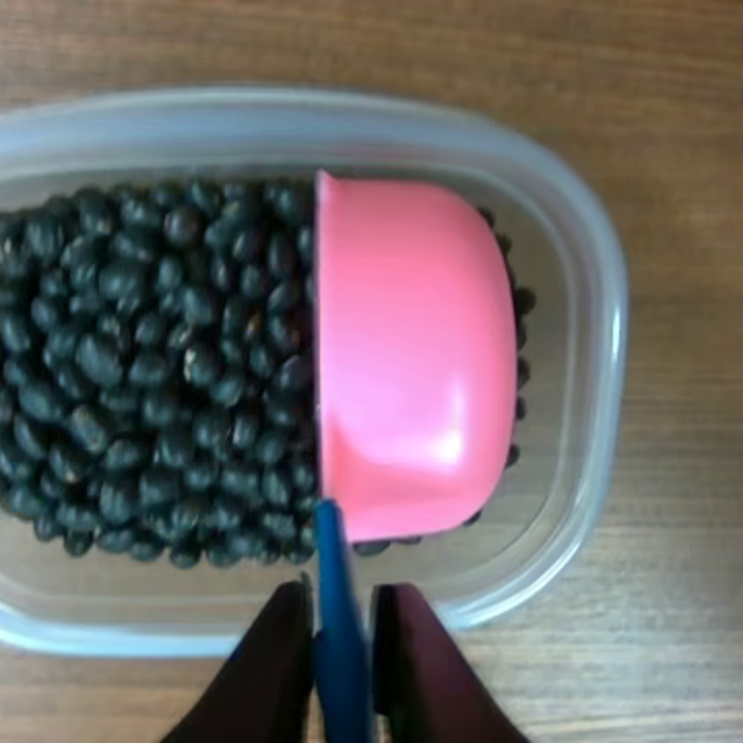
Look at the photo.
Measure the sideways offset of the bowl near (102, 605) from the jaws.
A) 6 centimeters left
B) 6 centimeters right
A) 6 centimeters left
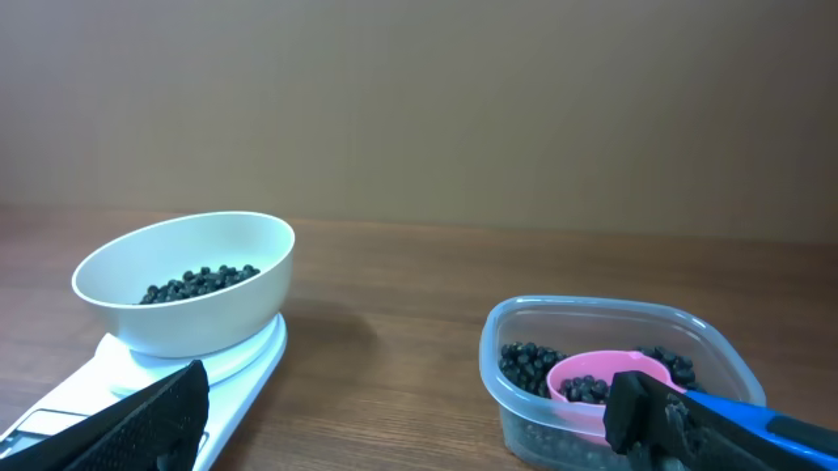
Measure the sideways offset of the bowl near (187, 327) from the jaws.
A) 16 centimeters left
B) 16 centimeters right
A) 16 centimeters left
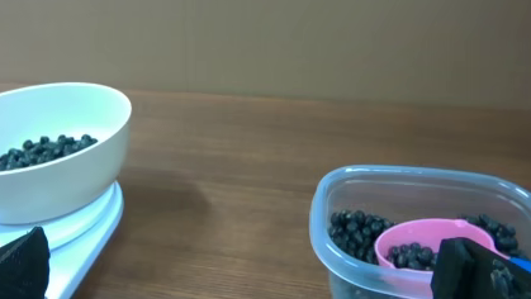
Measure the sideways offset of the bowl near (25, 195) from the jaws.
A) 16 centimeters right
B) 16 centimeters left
B) 16 centimeters left
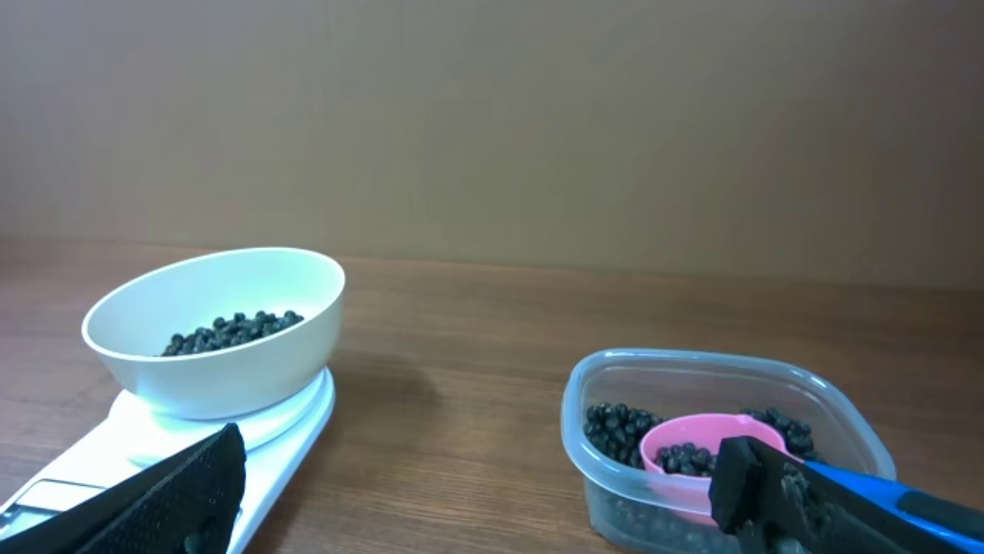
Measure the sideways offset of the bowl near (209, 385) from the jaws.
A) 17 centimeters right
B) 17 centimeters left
B) 17 centimeters left
